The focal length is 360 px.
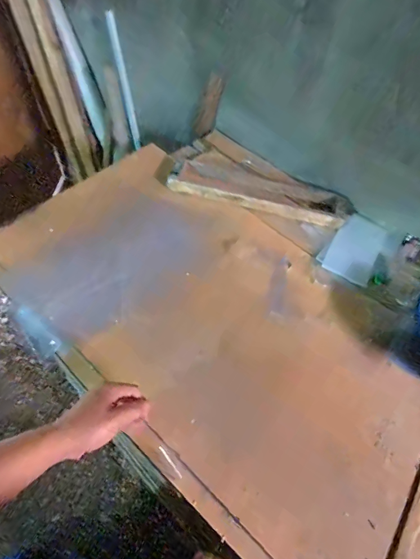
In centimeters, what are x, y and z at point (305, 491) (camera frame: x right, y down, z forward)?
(15.2, 33.7, 58.0)

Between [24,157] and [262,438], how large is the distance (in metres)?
1.603

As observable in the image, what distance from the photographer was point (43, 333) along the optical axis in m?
0.651

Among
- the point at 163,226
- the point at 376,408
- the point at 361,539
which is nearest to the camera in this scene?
the point at 361,539

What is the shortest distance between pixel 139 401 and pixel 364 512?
1.241ft

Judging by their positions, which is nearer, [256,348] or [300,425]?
[300,425]

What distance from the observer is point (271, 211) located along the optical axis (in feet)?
2.947

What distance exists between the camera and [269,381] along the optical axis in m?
0.687

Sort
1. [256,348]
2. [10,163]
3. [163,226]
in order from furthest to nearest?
[10,163] → [163,226] → [256,348]

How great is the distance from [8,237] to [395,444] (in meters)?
0.832

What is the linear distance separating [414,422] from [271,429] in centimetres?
24.0

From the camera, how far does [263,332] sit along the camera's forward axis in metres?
0.720

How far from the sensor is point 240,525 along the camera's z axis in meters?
0.553

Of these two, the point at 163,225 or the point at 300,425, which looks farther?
the point at 163,225

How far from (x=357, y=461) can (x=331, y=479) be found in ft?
0.170

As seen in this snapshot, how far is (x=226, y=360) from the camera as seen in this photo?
2.320 ft

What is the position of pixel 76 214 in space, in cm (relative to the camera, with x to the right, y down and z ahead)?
(-29.7, -14.4, 80.5)

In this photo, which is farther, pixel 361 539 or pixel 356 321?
pixel 356 321

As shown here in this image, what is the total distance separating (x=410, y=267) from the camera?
2.732ft

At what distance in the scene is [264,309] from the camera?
0.738m

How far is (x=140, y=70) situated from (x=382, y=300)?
1101 millimetres

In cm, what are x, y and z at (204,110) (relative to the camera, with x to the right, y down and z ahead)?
(-1.6, -48.3, 104.8)

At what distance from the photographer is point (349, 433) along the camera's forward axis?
2.004 feet
